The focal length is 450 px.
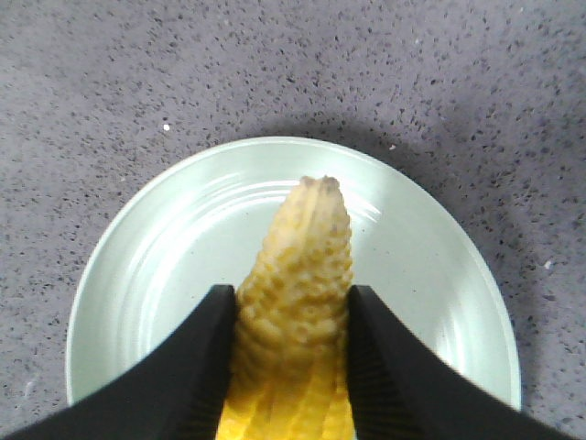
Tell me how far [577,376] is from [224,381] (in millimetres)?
167

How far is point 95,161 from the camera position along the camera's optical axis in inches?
10.10

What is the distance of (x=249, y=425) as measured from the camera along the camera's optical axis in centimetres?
10.1

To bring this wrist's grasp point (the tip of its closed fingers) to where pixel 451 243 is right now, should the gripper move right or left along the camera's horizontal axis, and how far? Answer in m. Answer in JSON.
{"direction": "right", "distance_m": 0.064}

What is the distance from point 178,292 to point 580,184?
189mm

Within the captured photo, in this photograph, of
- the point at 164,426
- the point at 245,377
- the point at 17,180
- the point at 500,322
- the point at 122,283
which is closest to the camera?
the point at 164,426

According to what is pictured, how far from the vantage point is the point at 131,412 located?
0.063 m

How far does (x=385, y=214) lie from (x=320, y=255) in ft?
0.317

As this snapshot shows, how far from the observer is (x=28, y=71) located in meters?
0.276

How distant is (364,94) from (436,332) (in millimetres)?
115

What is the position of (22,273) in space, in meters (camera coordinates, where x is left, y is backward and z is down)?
(0.154, -0.260, 0.039)

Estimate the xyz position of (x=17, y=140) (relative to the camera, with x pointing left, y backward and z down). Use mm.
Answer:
(163, -271, -38)

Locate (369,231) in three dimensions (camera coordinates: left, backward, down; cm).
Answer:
(-3.5, -20.3, 1.2)

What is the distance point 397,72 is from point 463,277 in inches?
4.00

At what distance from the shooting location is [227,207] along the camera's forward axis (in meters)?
0.219

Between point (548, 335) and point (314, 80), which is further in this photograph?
point (314, 80)

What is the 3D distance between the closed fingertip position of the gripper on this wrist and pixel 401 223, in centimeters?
9.1

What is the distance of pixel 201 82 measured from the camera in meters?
0.245

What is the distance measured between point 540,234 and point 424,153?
0.197ft

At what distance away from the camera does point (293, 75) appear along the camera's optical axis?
232mm

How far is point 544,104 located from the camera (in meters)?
0.203

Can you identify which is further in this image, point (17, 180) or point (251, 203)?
point (17, 180)

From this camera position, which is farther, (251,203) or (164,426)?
(251,203)

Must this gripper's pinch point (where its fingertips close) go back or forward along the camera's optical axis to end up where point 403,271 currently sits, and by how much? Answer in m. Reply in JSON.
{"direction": "forward", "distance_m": 0.079}

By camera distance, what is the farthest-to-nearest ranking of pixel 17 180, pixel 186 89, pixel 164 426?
1. pixel 17 180
2. pixel 186 89
3. pixel 164 426

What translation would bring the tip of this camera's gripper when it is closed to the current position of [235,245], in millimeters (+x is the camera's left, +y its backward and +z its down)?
(28, -99, -11)

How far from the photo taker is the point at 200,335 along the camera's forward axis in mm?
89
